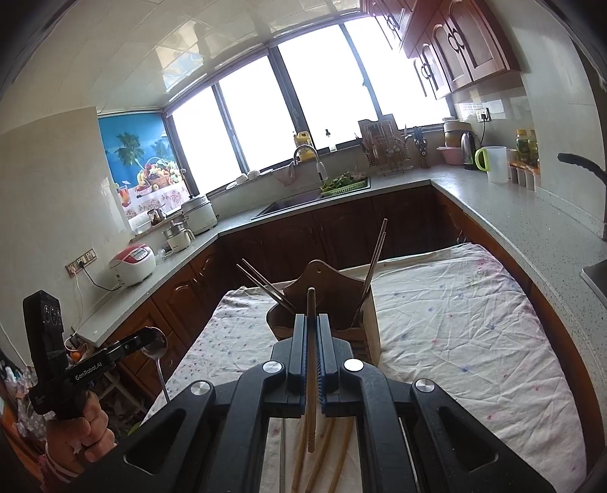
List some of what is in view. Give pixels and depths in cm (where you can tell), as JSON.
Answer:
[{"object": "wooden chopstick", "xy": [311, 376]}, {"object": "metal spoon", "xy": [157, 351], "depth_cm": 21.3}, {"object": "wooden utensil holder", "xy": [334, 315]}]

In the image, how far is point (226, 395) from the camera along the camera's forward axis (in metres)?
0.07

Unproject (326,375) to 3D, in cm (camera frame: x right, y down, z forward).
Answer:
(0.6, 4.0, 7.5)

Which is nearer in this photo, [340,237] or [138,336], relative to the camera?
[138,336]

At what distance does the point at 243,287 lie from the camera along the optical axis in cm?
80.3

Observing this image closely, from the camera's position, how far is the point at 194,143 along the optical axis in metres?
2.05

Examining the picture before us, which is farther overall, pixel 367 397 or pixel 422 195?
pixel 422 195

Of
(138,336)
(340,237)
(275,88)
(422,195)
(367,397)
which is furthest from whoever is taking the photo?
(275,88)

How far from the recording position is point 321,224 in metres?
1.38

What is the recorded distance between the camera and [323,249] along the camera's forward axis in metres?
1.46

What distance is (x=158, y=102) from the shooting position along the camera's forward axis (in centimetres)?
169.2

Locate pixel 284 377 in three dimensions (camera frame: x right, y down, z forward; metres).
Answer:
(-0.009, 0.042, 0.076)

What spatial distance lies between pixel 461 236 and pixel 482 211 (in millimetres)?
241

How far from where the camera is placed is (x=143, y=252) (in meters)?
1.18

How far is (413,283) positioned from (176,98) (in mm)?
2767

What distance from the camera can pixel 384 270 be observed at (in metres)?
0.58

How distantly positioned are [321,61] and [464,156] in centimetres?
141.4

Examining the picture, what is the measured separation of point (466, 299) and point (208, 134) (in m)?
2.49
